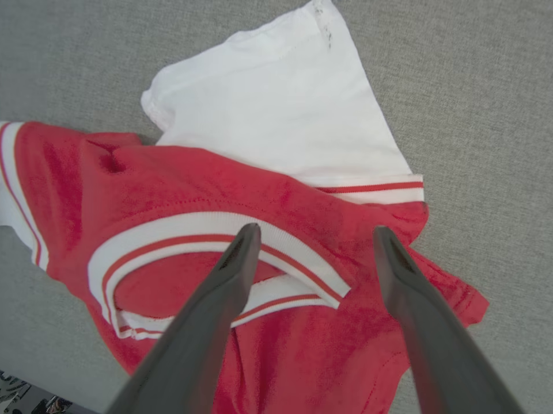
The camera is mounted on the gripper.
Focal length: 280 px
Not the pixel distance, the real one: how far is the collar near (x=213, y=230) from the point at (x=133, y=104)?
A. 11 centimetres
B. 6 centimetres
A
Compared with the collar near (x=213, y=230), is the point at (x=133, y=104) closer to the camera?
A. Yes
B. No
B
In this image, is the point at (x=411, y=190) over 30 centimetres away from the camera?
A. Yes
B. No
B
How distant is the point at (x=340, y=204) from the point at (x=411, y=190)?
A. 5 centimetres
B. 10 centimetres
A
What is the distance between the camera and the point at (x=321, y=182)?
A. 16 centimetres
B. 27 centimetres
A
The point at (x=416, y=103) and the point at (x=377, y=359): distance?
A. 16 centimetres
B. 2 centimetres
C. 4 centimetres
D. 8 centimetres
A
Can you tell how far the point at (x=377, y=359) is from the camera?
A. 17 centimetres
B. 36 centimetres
A
